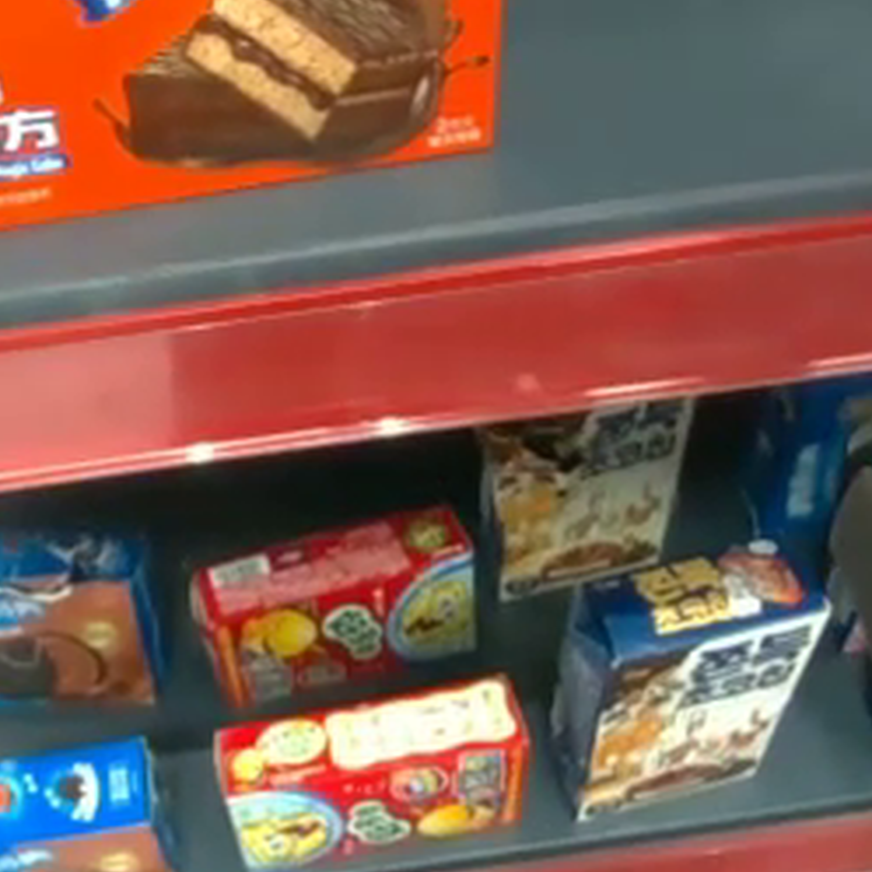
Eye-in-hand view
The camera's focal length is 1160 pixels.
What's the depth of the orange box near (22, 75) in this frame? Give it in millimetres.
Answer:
217 mm.
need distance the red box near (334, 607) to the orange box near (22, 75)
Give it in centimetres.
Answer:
37.1 cm.
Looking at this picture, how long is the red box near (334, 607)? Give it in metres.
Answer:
0.133 m.
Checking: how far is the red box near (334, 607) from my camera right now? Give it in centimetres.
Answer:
56.4 cm.
